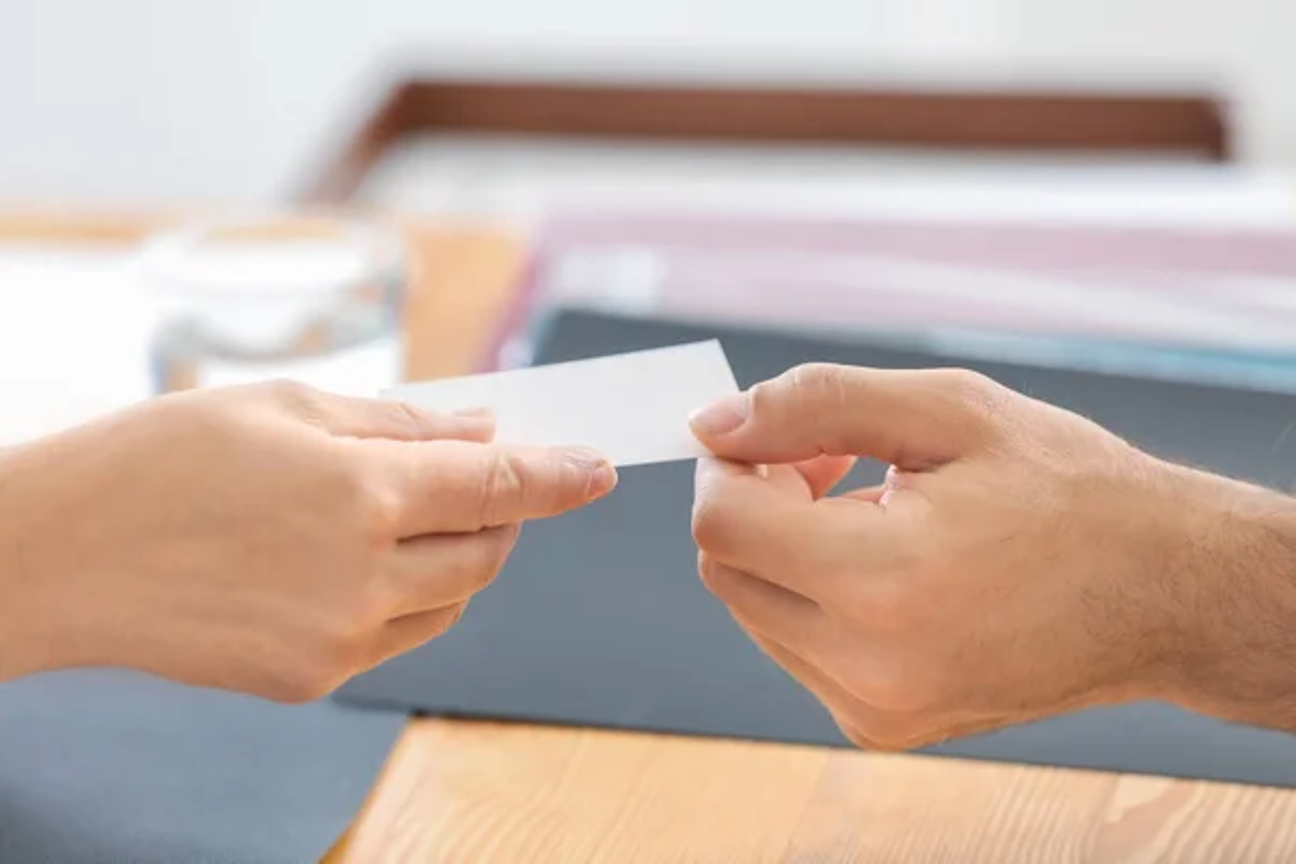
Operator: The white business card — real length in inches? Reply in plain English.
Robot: Based on the photo, the length of the white business card is estimated at 3.3 inches.
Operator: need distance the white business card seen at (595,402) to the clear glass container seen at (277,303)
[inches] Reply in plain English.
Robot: Between the white business card seen at (595,402) and the clear glass container seen at (277,303), the distance is 8.6 inches.
